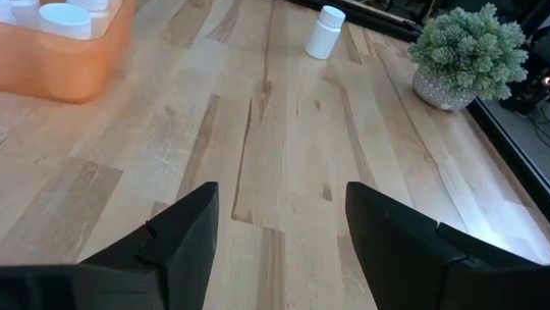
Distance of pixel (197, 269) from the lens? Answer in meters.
That's 0.082 m.
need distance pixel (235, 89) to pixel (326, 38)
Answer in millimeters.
About 195 mm, straight-line.
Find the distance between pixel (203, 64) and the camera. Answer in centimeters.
Roughly 40.6 cm from the viewpoint.
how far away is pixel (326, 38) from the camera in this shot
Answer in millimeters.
It's about 503 mm away.
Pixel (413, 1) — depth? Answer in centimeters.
Maybe 492.8 cm.
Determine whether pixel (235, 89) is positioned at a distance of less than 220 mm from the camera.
Nope.
